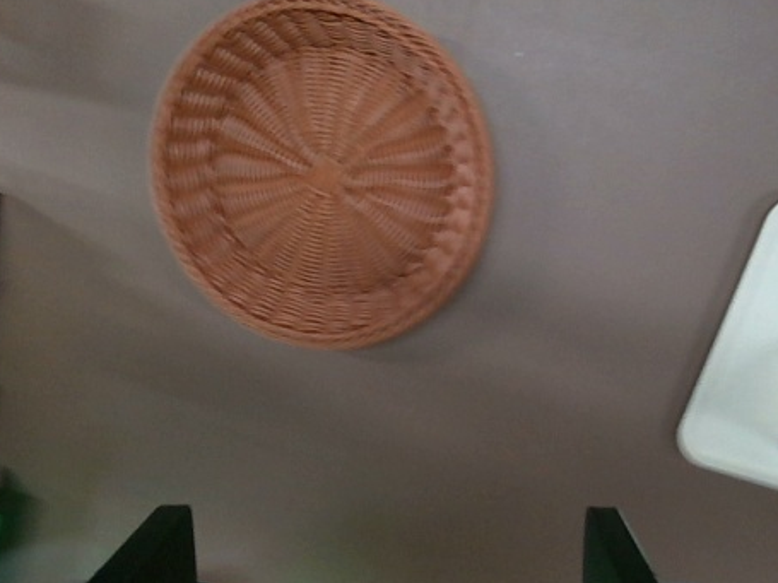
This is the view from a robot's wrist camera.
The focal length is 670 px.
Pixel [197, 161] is 0.023 metres above the table.
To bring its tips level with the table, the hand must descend 0.456 metres.
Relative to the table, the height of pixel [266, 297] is 0.031 metres.
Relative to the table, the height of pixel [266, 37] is 0.034 metres.
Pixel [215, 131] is 0.015 metres above the table.
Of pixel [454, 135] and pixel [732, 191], pixel [454, 135] is higher.
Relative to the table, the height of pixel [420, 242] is 0.016 metres.
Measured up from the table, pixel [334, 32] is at 0.030 metres.
